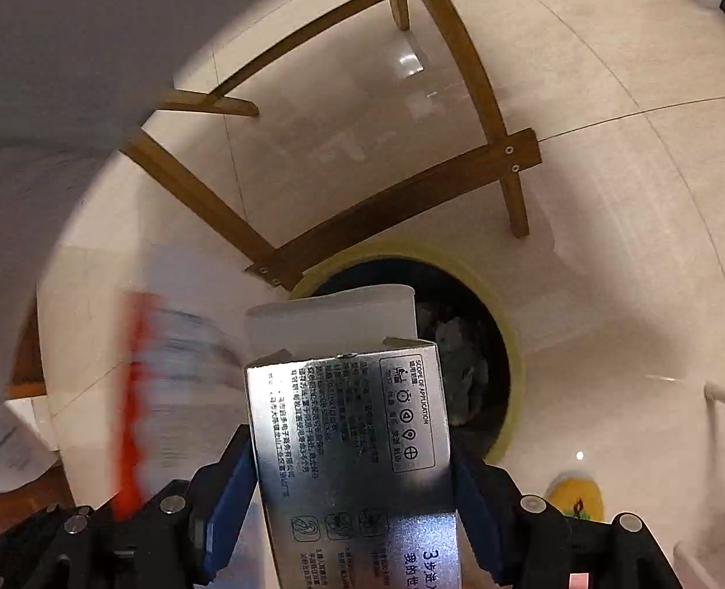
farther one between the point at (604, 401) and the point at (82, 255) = the point at (82, 255)
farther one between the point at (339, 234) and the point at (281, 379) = the point at (339, 234)
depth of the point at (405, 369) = 116 mm
